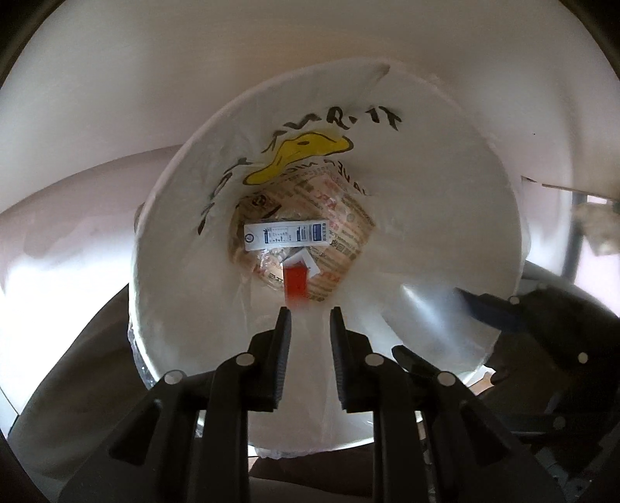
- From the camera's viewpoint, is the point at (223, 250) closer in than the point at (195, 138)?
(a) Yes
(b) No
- (b) No
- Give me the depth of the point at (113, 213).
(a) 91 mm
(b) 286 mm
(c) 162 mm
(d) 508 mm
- (b) 286 mm
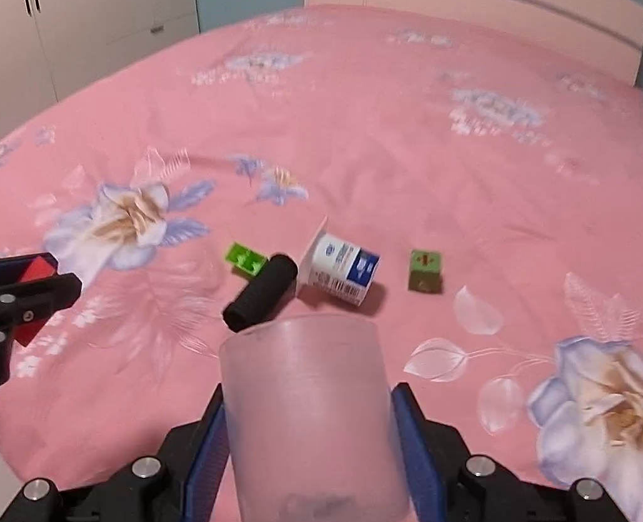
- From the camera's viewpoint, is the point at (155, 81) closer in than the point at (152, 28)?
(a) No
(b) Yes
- (b) Yes
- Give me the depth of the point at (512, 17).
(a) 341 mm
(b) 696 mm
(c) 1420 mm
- (c) 1420 mm
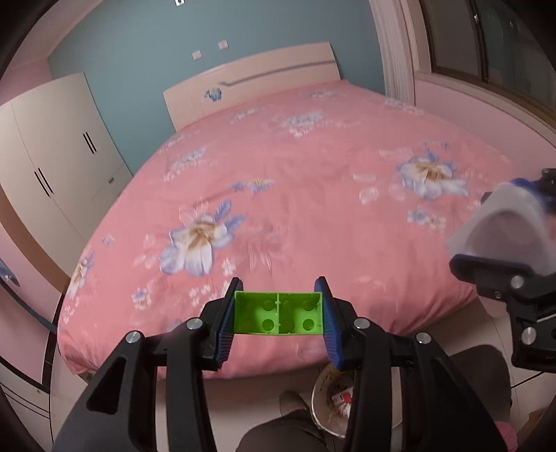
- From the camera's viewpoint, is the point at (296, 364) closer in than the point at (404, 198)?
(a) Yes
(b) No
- (a) Yes
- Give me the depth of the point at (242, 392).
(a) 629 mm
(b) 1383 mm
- (a) 629 mm
